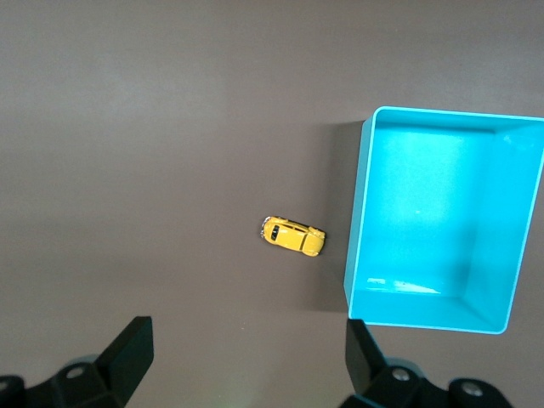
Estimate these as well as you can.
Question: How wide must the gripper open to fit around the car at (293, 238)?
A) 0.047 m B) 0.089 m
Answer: A

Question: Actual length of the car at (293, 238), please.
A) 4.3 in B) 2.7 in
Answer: A

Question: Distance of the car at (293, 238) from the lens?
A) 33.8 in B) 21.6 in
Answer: B

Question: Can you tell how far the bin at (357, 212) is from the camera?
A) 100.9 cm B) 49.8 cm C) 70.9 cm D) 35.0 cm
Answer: B

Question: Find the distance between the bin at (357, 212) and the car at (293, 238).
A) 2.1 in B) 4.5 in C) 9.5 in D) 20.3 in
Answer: B

